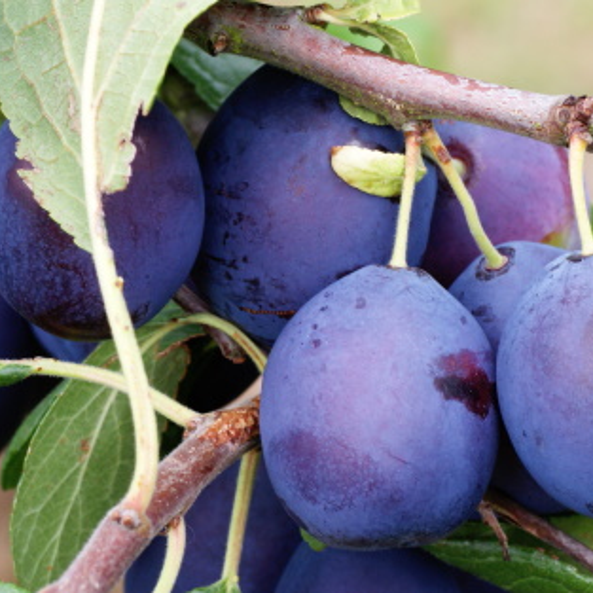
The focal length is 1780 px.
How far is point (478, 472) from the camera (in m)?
0.234
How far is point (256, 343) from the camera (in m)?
0.273
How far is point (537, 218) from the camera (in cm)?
28.3
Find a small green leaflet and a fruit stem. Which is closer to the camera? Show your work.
Small green leaflet: pixel (86, 457), depth ~ 28.1 cm
Fruit stem: pixel (463, 197), depth ~ 25.3 cm
Compare the depths: 25.3 < 28.1
Closer to the camera: fruit stem
